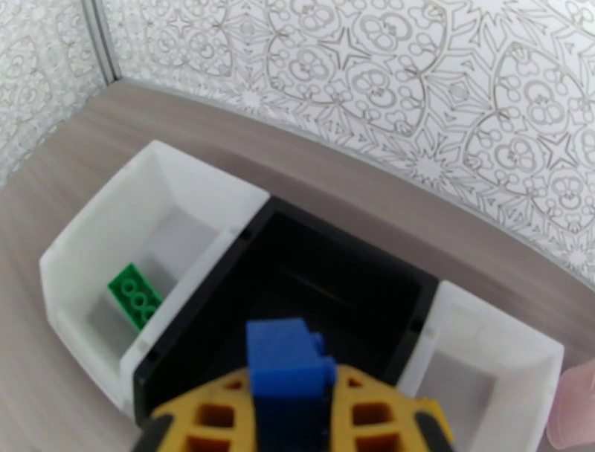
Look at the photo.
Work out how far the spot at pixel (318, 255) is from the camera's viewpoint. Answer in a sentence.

The spot at pixel (318, 255) has a depth from the camera of 20.6 centimeters.

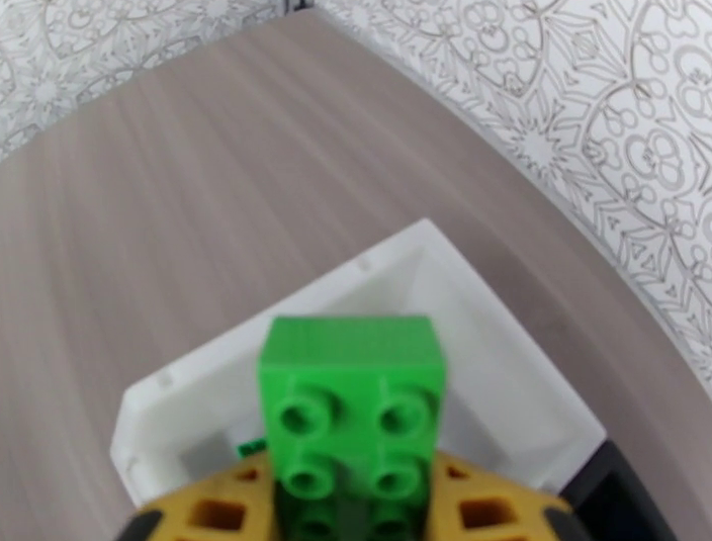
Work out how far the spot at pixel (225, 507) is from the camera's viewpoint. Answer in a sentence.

The spot at pixel (225, 507) has a depth from the camera of 6.9 centimeters.

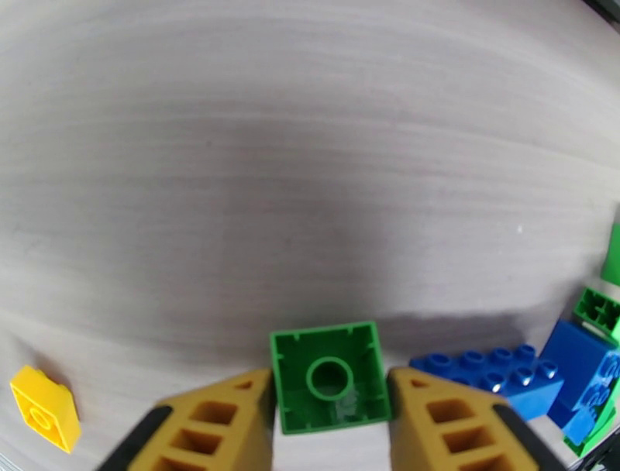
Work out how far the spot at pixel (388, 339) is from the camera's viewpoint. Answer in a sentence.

The spot at pixel (388, 339) has a depth from the camera of 10.8 centimeters.

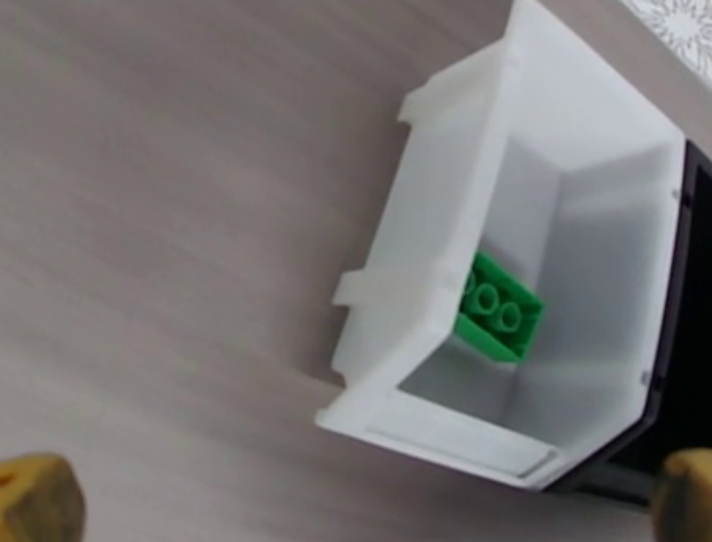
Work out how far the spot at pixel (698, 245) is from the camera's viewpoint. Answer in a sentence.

The spot at pixel (698, 245) has a depth from the camera of 37.3 centimeters.

